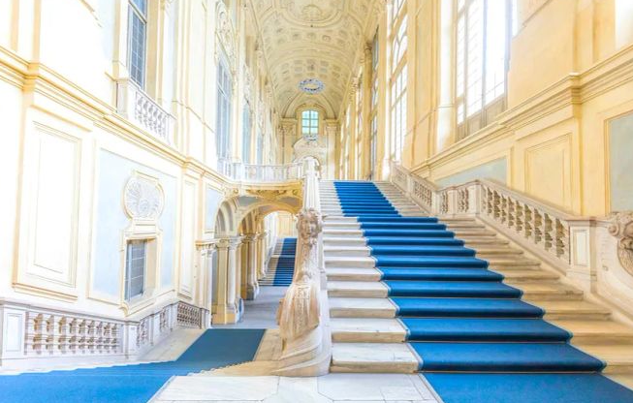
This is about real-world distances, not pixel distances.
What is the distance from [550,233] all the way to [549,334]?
1841mm

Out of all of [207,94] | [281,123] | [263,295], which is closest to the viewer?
[207,94]

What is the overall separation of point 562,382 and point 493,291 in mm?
1486

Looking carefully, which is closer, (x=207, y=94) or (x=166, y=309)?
(x=166, y=309)

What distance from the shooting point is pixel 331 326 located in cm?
350

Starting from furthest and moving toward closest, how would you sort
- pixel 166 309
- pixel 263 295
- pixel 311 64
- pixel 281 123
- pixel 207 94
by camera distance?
pixel 281 123, pixel 311 64, pixel 263 295, pixel 207 94, pixel 166 309

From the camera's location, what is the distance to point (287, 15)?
20.1 metres

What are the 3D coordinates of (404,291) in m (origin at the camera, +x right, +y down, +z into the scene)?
(1.07, 1.10, 4.29)

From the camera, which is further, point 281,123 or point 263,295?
point 281,123

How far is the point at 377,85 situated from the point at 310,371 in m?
17.6

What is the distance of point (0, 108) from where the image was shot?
346 centimetres

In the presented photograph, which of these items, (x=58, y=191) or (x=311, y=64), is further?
(x=311, y=64)

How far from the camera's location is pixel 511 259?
5271mm

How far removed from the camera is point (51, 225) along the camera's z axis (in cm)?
413

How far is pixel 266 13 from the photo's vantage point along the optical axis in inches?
748

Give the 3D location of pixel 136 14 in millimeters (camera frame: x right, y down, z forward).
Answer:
(-3665, -3807, 7056)

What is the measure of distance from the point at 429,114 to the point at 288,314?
28.7 ft

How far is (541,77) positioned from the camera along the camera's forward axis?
5226 millimetres

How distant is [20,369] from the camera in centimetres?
331

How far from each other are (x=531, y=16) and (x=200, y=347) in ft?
26.3

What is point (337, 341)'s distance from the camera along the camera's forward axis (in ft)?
11.0

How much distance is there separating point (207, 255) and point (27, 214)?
6.21 meters

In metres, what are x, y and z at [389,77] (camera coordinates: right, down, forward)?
(3.35, -5.75, 16.32)
